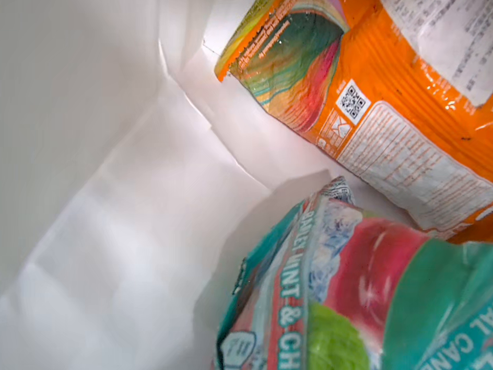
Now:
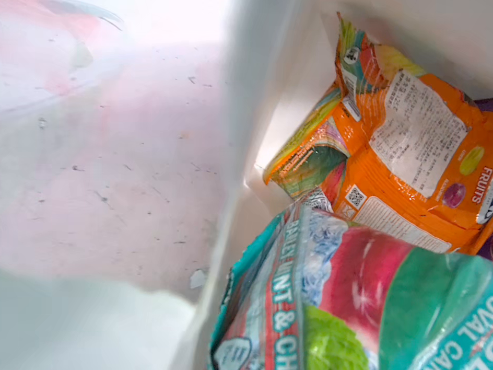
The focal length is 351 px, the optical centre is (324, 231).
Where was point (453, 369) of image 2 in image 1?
moved
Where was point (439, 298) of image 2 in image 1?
moved
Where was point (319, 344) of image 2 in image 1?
moved
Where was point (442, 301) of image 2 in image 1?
moved
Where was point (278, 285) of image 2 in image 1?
moved
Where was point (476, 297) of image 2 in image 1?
moved
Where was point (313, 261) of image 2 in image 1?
moved
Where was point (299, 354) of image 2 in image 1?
moved
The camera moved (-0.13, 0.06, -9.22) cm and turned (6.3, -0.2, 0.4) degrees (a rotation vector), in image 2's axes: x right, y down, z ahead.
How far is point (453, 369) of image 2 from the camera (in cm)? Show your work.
Match in image 1: it moved, so can't triangulate
Depth by eye ≈ 8.0 cm
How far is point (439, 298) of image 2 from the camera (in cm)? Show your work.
Match in image 1: it moved, so can't triangulate
Depth by eye ≈ 8.6 cm
